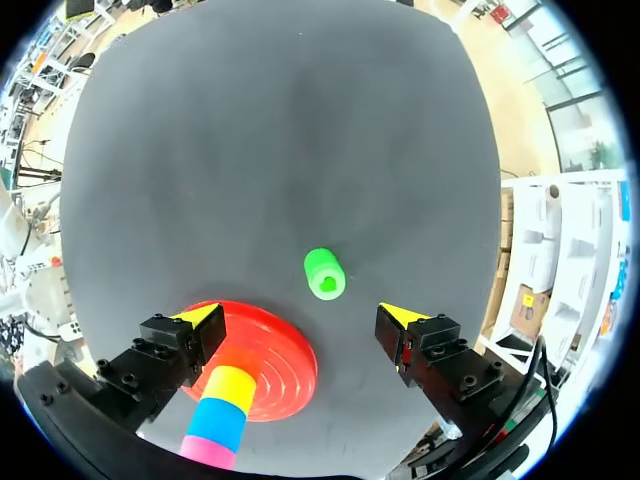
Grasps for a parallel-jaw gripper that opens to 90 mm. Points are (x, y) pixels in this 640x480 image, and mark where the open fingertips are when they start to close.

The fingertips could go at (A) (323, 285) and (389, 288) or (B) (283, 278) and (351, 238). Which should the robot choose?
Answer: B

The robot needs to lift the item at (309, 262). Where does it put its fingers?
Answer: [[295, 278], [351, 259]]

